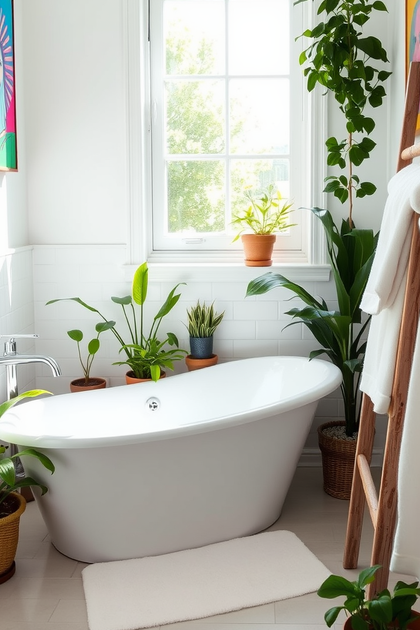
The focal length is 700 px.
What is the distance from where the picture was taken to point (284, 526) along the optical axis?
9.66 feet

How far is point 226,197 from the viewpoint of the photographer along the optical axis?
3560 millimetres

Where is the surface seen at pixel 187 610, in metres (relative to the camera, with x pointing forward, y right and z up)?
(2.36, -0.08, -0.98)

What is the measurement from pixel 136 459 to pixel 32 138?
70.3 inches

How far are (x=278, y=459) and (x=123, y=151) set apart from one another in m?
1.69

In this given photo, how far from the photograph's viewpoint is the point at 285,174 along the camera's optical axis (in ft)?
11.6

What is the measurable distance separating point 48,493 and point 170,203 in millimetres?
1632

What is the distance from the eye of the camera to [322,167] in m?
3.38

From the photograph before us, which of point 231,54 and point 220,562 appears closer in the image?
point 220,562

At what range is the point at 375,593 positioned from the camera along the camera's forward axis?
6.96 ft

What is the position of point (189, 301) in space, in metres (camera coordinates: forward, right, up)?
(3.50, -0.10, 0.07)

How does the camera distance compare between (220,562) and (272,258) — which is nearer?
(220,562)

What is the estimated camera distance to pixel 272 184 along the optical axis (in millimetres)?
3551

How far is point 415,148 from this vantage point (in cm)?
211

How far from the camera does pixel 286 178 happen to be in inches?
140

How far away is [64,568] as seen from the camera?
8.75 ft

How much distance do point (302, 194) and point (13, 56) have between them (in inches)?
60.6

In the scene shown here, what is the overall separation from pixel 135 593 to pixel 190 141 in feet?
7.06

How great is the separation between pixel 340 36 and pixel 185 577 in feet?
7.35

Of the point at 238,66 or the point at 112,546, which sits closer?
the point at 112,546

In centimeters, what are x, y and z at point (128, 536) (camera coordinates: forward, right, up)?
(265, -30, -82)
